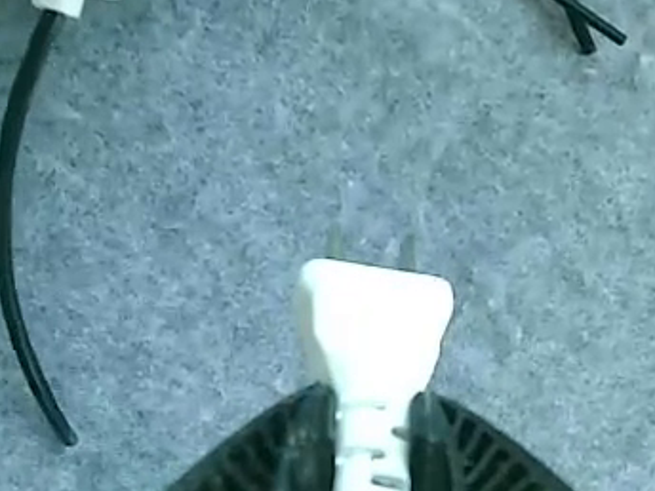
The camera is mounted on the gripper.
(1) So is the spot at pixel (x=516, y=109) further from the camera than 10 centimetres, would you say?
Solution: yep
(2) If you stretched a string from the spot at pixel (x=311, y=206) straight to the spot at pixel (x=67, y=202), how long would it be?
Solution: ~6.8 centimetres
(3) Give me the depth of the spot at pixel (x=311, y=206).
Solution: ~25.3 centimetres
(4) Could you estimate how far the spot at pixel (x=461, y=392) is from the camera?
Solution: ~26.2 centimetres
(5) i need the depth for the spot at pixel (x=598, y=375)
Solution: ~26.0 centimetres
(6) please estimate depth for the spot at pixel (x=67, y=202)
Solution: ~25.4 centimetres
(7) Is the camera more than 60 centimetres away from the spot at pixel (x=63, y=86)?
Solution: nope
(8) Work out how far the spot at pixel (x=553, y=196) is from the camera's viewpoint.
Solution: ~25.2 centimetres
